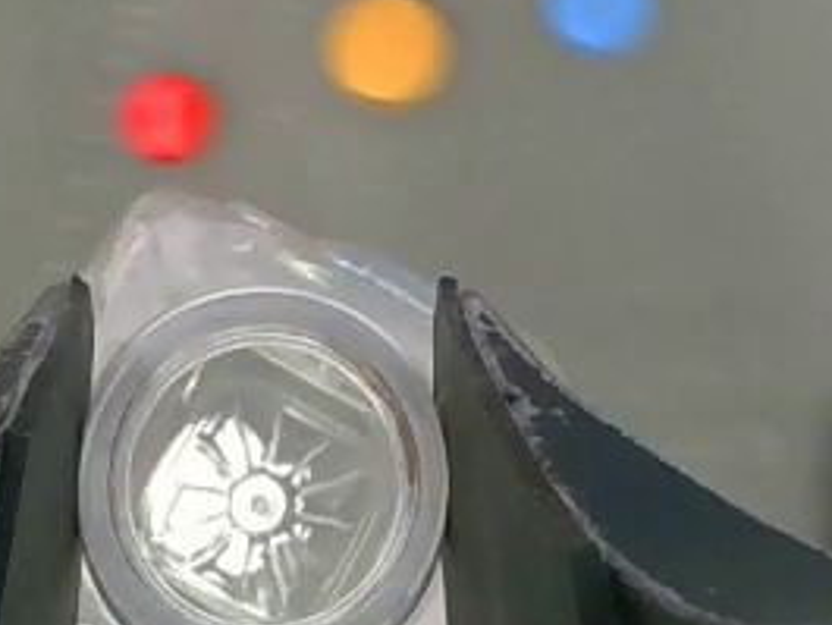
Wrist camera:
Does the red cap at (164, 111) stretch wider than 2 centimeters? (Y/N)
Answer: Y
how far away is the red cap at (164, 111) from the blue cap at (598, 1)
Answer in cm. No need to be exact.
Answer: About 15 centimeters
